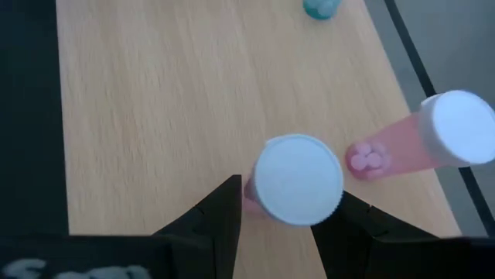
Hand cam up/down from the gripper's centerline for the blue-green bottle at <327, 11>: up
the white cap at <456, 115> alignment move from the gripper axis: 61 millimeters right, 34 millimeters up
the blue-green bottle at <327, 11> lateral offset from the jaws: 39 millimeters right
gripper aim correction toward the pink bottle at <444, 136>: 55 millimeters right, 28 millimeters up
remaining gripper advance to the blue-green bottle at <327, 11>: 81 millimeters
